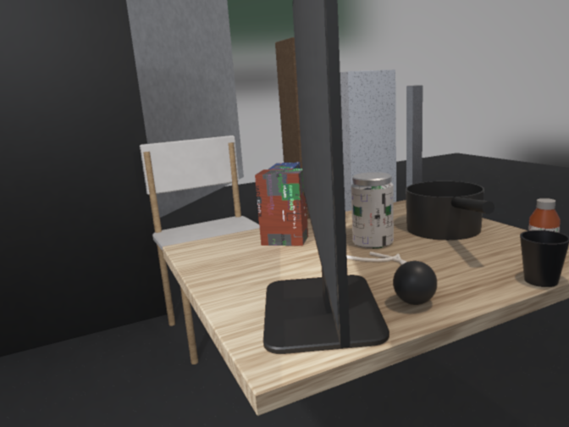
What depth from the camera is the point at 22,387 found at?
1824 millimetres

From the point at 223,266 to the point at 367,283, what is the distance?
0.981 ft

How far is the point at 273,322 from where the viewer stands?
25.75 inches

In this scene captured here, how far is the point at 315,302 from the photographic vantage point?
0.702 m

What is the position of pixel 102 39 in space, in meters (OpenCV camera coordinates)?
(-0.752, -0.720, 1.952)

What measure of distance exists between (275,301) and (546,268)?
429 millimetres

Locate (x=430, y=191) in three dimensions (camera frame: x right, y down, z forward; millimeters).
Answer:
(355, -53, 1093)

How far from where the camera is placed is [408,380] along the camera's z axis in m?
1.641

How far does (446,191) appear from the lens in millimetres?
1086

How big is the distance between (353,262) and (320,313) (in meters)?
0.233

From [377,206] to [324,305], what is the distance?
0.976 feet

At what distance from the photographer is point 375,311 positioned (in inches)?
25.96

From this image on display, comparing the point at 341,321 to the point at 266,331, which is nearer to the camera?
the point at 341,321

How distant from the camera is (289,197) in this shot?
38.13 inches

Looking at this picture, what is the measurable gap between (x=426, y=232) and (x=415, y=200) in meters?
0.074

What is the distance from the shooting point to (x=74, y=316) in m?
2.145

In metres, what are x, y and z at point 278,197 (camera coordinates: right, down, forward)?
(-0.011, -0.033, 0.974)

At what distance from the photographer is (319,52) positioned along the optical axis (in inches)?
14.84

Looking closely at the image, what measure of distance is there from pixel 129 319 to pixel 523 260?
6.377 feet
